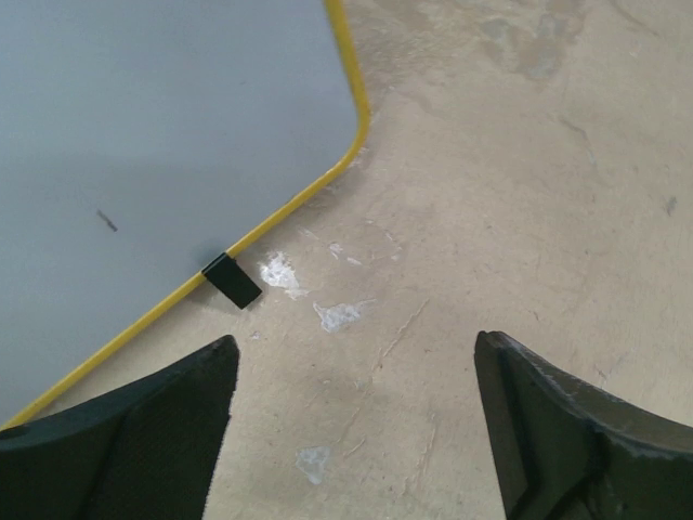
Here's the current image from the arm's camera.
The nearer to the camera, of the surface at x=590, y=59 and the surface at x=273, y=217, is the surface at x=273, y=217.
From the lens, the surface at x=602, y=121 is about 244 millimetres away.
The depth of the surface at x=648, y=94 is 247 millimetres.
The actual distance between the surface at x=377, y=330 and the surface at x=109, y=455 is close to 161 millimetres.
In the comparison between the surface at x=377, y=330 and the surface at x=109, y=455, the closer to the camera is the surface at x=109, y=455.
